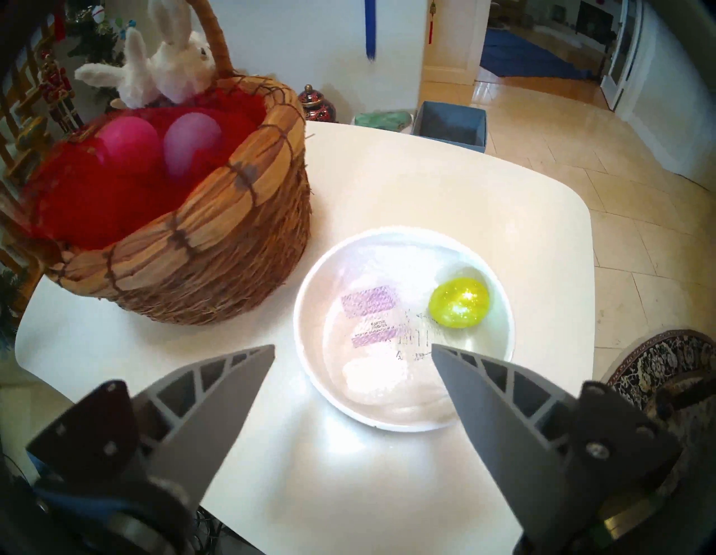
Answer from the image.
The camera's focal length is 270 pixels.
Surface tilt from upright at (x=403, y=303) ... 86°
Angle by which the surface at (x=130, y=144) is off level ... 47°
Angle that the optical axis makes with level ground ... 58°
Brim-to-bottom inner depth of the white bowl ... 1.6in
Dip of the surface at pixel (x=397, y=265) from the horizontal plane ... 63°
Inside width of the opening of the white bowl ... 5.1in
